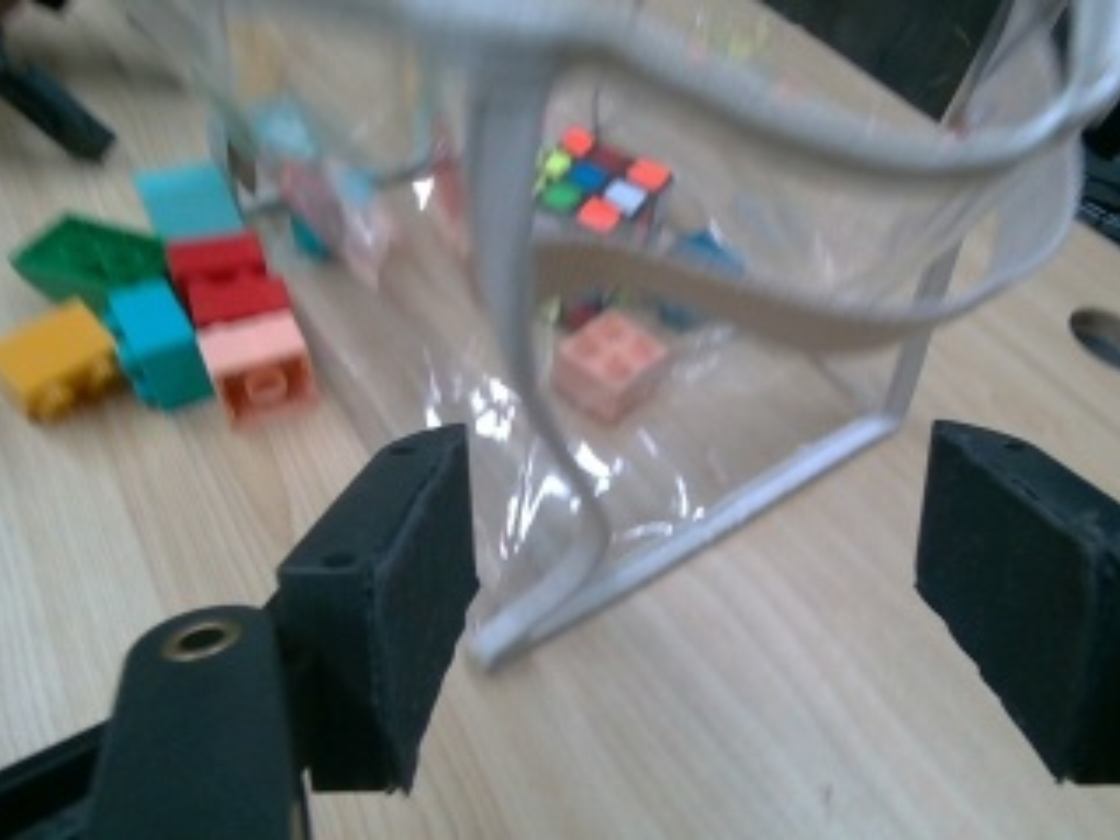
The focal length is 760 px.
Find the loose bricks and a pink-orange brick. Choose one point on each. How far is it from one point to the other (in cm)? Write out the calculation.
Loose bricks: pixel (155, 323), depth ≈ 25.4 cm
Pink-orange brick: pixel (610, 369), depth ≈ 29.0 cm
Offset in the image plane ≈ 15.2 cm
Depth offset = 29.0 − 25.4 = 3.6 cm
Total distance = √(offset in the image plane² + depth offset²) = √(15.2² + 3.6²) = 15.6 cm
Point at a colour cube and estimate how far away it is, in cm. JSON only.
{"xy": [600, 180], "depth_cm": 30.4}
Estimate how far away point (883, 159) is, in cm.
11.1
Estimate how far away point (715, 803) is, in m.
0.220
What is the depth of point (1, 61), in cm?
30.6
